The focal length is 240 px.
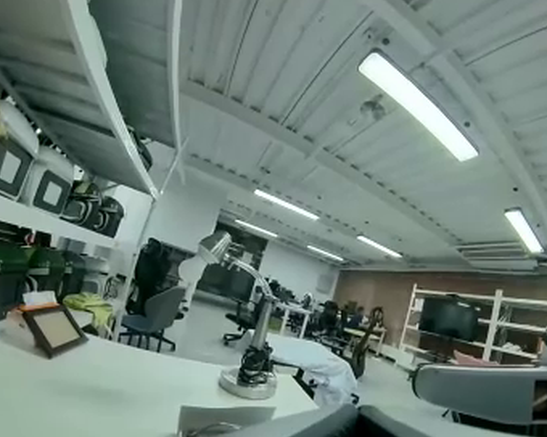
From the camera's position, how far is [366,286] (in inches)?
193.61

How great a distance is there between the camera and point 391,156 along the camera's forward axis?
8.917ft

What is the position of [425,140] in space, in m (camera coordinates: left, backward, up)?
(-1.505, -2.236, 0.904)

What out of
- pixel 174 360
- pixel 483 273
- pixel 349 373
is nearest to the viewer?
pixel 174 360

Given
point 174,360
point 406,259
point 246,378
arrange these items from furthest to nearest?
1. point 406,259
2. point 174,360
3. point 246,378

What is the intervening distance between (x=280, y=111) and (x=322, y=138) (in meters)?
0.579

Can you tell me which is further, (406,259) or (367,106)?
(406,259)

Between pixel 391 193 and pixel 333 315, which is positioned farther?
pixel 333 315

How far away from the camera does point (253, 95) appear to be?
2.788 m

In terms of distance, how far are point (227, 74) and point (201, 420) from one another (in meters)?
2.967

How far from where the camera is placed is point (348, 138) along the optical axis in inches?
110.78

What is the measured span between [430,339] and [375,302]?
1.411 m

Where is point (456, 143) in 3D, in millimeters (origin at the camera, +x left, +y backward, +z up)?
(-1379, -1600, 688)

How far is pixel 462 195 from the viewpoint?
2640mm

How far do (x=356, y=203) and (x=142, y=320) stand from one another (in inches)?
140.32

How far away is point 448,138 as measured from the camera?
1.609 metres

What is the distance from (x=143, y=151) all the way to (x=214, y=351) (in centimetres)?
254.1

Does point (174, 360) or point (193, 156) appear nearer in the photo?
point (174, 360)

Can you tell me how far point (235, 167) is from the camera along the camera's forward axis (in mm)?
4706

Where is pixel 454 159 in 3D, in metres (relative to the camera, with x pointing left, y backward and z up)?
(-1.902, -2.224, 0.765)

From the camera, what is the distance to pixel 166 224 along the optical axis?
5211mm

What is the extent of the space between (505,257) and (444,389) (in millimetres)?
4702

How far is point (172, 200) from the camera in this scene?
5326 mm
